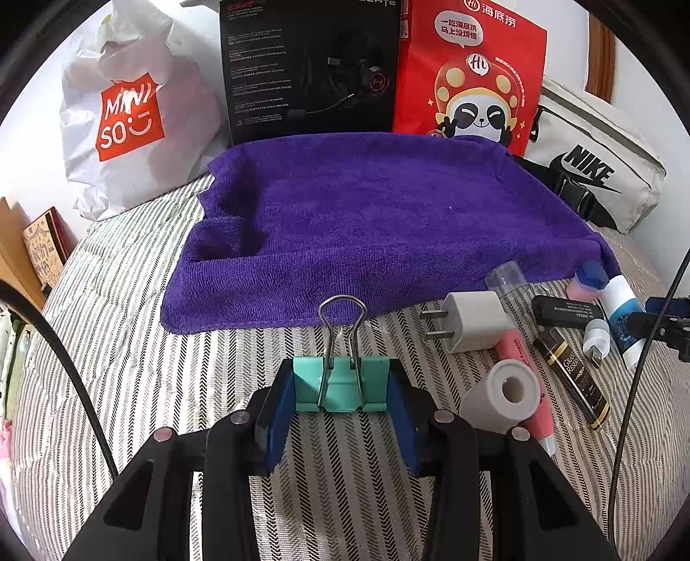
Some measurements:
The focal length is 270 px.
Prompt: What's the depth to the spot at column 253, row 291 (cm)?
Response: 12.6

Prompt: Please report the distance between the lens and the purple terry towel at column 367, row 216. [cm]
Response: 20.0

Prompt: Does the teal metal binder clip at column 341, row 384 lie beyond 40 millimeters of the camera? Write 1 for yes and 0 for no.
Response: 1

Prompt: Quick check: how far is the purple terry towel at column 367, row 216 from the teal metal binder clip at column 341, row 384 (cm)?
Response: 13.8

